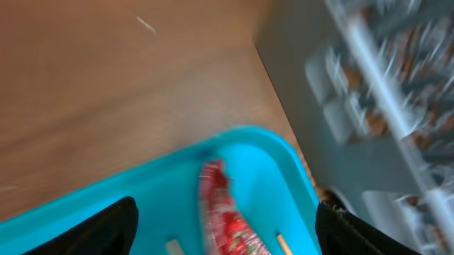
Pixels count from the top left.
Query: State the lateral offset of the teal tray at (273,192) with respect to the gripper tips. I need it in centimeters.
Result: Right: 4.1 centimeters
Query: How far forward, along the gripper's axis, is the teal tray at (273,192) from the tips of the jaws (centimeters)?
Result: 8.7 centimeters
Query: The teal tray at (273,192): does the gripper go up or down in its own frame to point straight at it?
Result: Down
